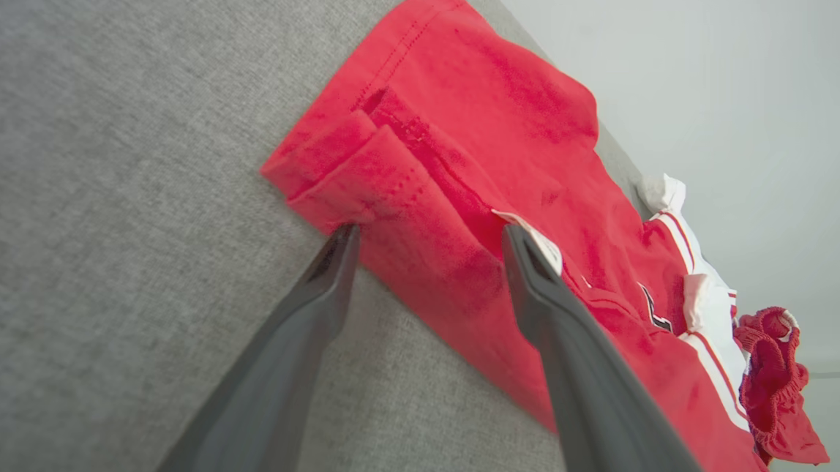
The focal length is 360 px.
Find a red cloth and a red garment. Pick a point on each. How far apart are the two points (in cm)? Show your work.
Red cloth: pixel (767, 331), depth ~ 36.1 cm
Red garment: pixel (443, 135), depth ~ 12.6 cm
Difference in the image plane ~ 39.4 cm
Depth difference = 36.1 - 12.6 = 23.5 cm
Straight-line distance = sqrt(difference in the image plane**2 + depth difference**2) = sqrt(39.4**2 + 23.5**2) = 45.9 cm
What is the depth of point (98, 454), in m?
0.068
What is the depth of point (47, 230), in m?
0.072
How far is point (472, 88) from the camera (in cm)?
17.4
